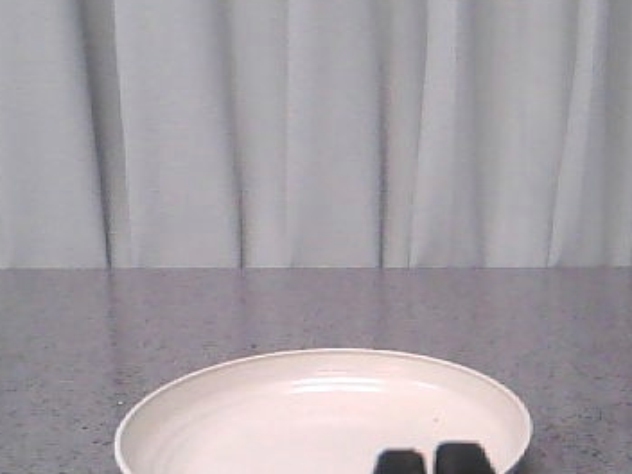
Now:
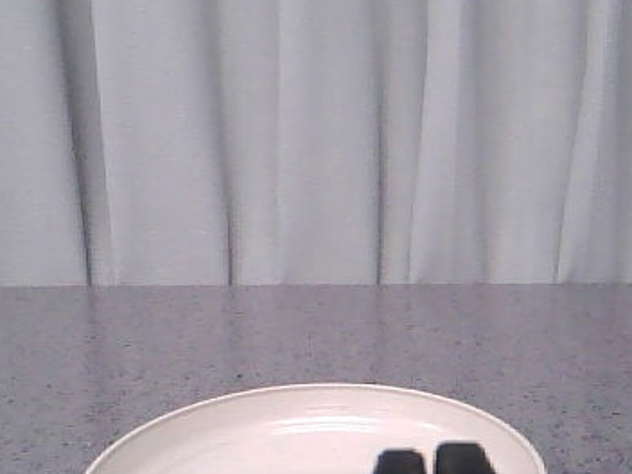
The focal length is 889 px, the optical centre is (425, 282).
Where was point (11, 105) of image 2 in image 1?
[37, 98]
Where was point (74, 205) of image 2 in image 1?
[95, 193]
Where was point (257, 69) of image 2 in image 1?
[267, 64]
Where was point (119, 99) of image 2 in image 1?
[138, 93]
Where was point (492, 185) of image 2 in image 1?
[488, 174]
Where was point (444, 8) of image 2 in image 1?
[442, 7]
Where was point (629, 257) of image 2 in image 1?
[617, 242]
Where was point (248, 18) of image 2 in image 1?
[259, 17]
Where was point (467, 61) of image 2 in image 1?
[464, 57]
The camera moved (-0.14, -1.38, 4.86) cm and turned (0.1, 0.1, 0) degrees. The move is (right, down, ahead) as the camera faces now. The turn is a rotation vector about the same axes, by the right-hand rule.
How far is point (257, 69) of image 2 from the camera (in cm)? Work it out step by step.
Same point in image 1: (267, 64)
Lens distortion: small
Corrected for the turn = (267, 64) rotated by (-0.1, -0.1, 0) degrees = (265, 66)
Disparity in x = 265 - 257 = 8 px, too small to triangulate
Depth by eye ≈ 73.9 cm
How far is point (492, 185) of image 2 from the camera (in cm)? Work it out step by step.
Same point in image 1: (488, 174)
Lens distortion: small
Corrected for the turn = (488, 174) rotated by (-0.1, -0.1, 0) degrees = (486, 176)
Disparity in y = 176 - 185 = -9 px, too small to triangulate
Depth by eye ≈ 77.7 cm
